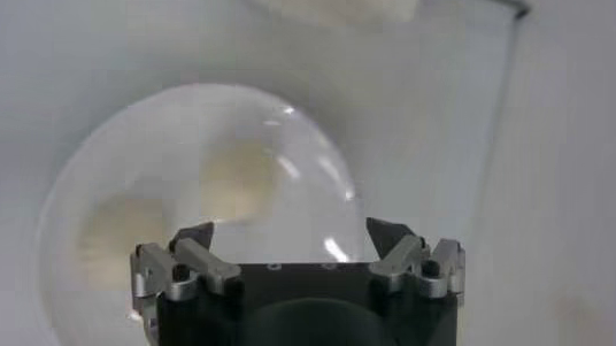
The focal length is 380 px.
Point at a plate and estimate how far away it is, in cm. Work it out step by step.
Location: (66, 210)
Endpoints: (38, 261), (337, 149)
Size in pixels = √((337 − 38)² + (261 − 149)²) = 319 px
Actual size ≈ 30.0 cm
Distance = focal length × actual size ÷ size in pixels = 380 × 30.0 ÷ 319 = 35.7 cm
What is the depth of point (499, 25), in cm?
50.7
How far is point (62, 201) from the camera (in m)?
0.337
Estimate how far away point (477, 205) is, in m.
0.512
